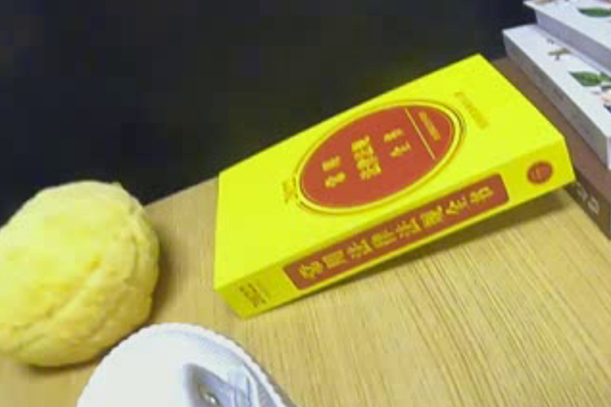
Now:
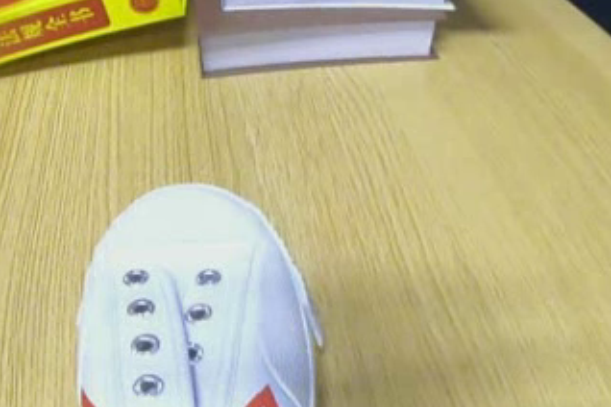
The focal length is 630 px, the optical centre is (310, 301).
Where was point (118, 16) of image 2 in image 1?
[517, 191]
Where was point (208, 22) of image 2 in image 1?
[597, 182]
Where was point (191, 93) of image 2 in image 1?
[610, 257]
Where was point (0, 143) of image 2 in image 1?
[452, 340]
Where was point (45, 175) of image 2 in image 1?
[533, 365]
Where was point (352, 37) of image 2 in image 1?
out of view
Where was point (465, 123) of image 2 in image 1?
out of view
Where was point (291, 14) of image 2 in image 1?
out of view
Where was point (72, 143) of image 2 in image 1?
[535, 326]
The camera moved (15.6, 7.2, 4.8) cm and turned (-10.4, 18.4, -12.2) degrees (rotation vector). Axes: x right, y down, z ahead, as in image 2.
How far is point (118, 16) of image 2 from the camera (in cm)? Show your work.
Same point in image 1: (517, 191)
Lens distortion: too large to triangulate
Depth by eye ≈ 36.2 cm
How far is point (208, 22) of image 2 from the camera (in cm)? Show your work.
Same point in image 1: (597, 182)
Lens distortion: too large to triangulate
Depth by eye ≈ 36.3 cm
